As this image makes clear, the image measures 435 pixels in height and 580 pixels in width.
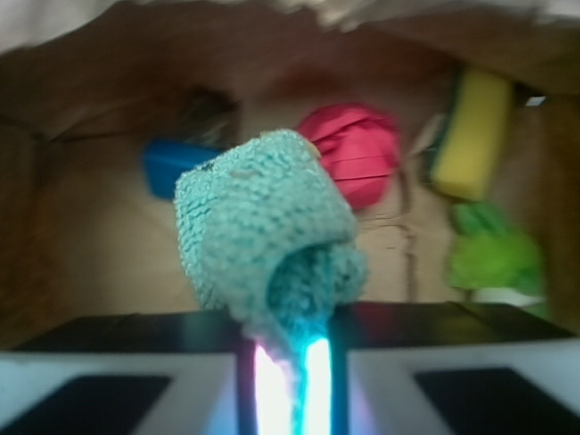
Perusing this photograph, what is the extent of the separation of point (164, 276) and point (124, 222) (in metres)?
0.036

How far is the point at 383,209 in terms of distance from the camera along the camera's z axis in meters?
0.174

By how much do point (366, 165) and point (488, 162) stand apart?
5.7cm

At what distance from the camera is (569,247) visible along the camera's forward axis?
147mm

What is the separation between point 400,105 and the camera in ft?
0.542

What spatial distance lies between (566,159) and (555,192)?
1.6cm

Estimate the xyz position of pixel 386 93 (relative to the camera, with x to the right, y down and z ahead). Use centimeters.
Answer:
(4.8, -6.1, 16.7)

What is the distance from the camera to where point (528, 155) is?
160mm

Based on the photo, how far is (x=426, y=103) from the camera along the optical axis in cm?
16.3

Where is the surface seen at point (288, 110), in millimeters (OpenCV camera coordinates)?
(-1, -54, 171)

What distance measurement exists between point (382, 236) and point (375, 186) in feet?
0.151

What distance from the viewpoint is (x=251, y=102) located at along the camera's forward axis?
0.549 ft

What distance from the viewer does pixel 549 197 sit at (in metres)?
0.157

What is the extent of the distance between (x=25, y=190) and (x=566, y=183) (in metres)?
0.252

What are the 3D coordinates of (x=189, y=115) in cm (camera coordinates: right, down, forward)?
(-4.9, -4.9, 16.2)

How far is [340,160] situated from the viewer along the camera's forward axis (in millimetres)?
135

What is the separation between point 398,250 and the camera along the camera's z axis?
0.580ft

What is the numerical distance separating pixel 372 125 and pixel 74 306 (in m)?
0.172
